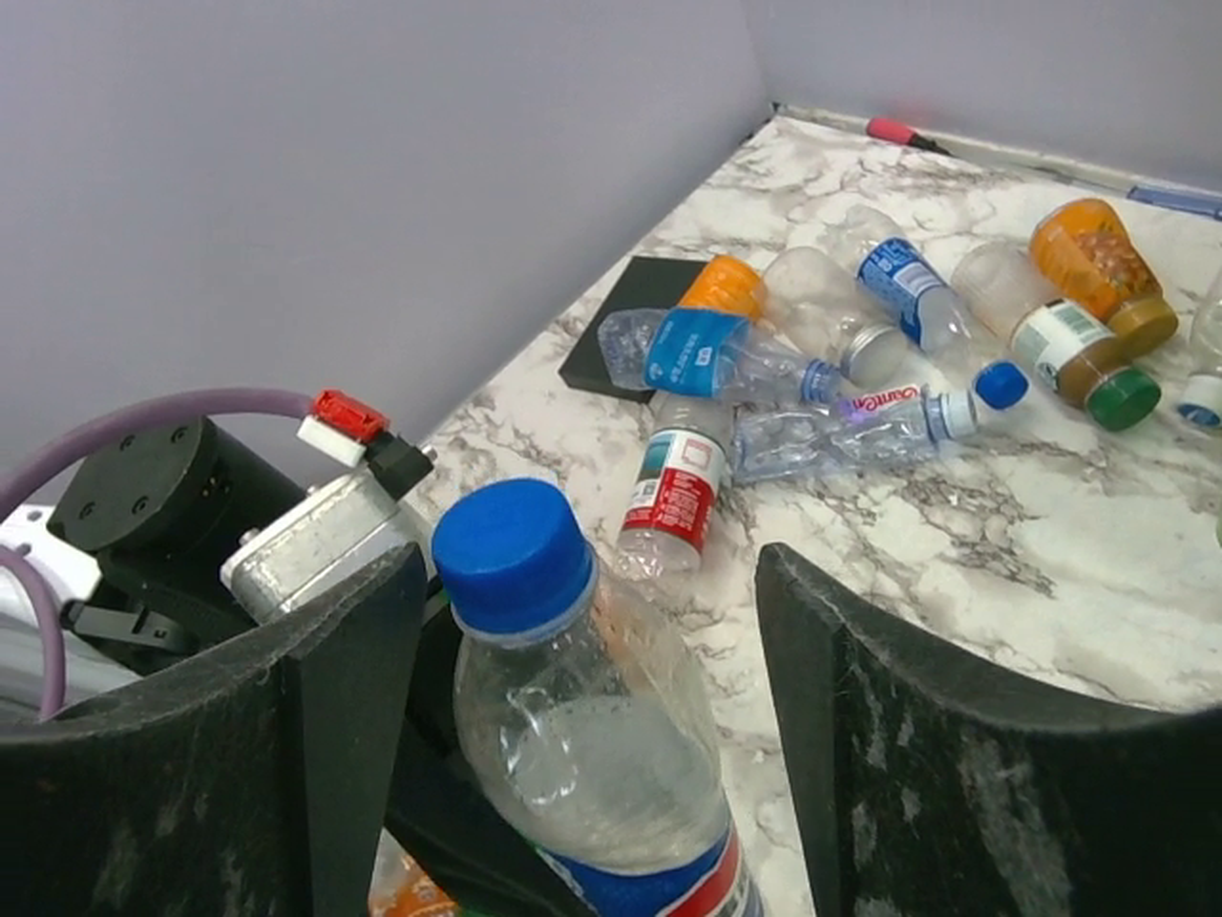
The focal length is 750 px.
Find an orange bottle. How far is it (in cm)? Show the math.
Location: (1083, 253)
Edges: (1055, 210), (1156, 345)
Apparent span = sqrt((1156 - 1055)**2 + (345 - 210)**2) = 169 px
True span ~ 12.2 cm
Distance = focal length * true span / apparent span = 750 * 12.2 / 169 = 54.1 cm
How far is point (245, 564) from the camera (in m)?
0.18
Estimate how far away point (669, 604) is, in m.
0.57
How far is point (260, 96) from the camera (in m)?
0.60
